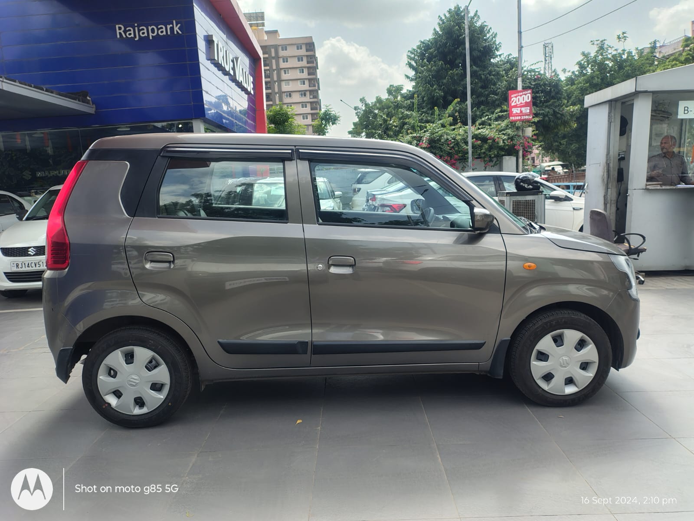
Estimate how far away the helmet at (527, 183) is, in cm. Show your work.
Edges: (514, 182), (539, 182)
Real span ~ 37.6 cm
Span in pixels = 539 - 514 = 25 px
Focal length ~ 520 px
Distance = focal length * real span / span in pixels = 520 * 37.6 / 25 = 782.1 cm
